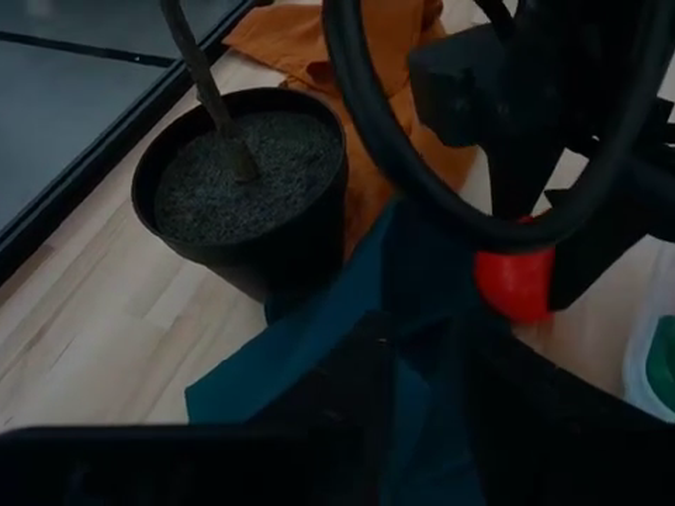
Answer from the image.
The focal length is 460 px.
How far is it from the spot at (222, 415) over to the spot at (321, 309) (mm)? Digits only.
78
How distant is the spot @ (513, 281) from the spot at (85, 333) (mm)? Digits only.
290
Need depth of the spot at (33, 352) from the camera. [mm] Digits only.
333
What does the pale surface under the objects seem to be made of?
It seems to be made of light-coloured wood.
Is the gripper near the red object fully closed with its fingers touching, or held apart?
Held apart, around the red object
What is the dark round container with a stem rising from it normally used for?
Holding a plant
